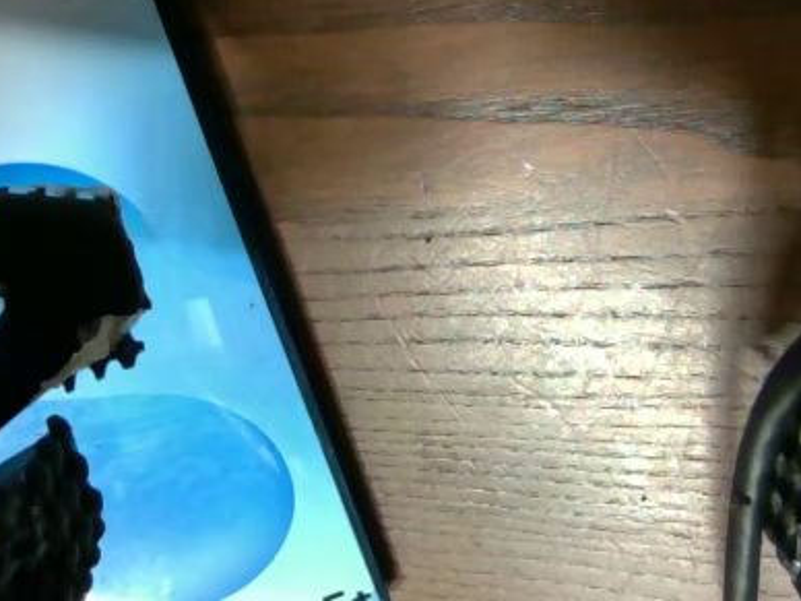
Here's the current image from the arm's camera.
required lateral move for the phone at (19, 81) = left
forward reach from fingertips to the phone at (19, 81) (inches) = 1.9
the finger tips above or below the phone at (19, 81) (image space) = below
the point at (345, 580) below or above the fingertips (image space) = below
